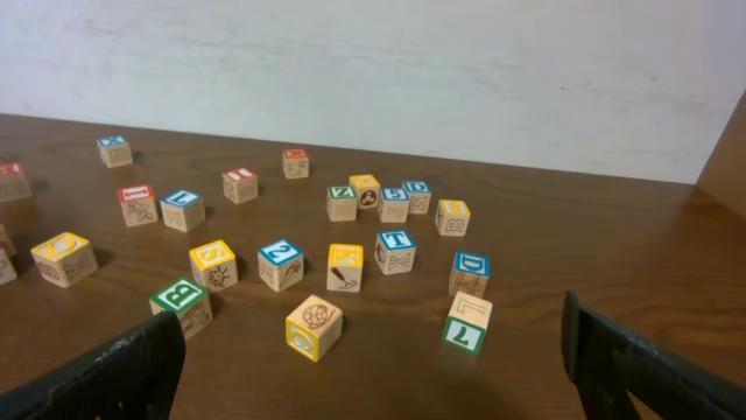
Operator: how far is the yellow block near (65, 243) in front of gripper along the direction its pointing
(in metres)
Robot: Roughly 0.197 m ahead of the tips.
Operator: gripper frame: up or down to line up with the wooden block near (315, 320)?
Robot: In the gripper frame, the vertical direction toward the wooden block near (315, 320) is down.
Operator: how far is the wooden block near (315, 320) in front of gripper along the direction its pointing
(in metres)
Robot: Roughly 0.141 m ahead of the tips.
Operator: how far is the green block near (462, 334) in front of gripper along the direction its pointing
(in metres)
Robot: Roughly 0.156 m ahead of the tips.
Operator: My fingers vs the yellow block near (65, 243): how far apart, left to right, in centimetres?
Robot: For the yellow block near (65, 243): 25.4 cm to the left.
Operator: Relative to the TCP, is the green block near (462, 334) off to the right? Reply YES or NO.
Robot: YES
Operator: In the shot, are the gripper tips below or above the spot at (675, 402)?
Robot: The gripper tips appear above the spot at (675, 402) in the shot.
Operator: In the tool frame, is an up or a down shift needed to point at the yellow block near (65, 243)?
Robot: To aim directly at the yellow block near (65, 243), the end effector must shift, in its own frame, down.
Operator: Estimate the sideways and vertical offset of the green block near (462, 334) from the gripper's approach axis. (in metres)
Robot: Aligning the claw with the green block near (462, 334) in the gripper's frame takes 0.071 m to the right and 0.140 m down.
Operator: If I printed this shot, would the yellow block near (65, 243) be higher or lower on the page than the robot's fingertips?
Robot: The yellow block near (65, 243) is higher in the shot.
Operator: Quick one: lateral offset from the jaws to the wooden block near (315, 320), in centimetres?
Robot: Best guess: 4.0 cm to the left.
